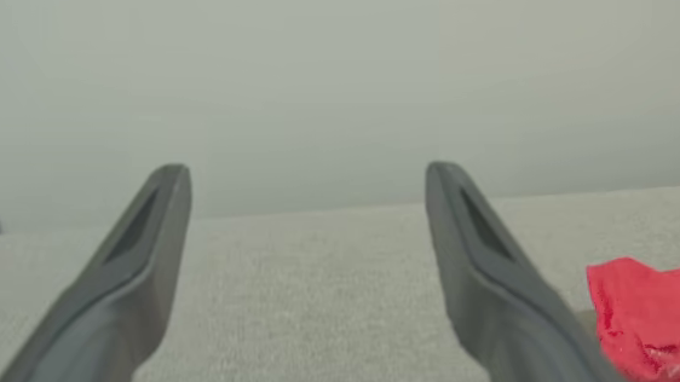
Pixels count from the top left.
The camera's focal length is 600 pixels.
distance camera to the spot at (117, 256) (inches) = 3.3
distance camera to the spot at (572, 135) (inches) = 28.2
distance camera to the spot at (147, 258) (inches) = 3.2
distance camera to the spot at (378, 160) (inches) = 27.6
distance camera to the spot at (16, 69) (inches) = 23.4
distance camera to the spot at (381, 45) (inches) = 24.8
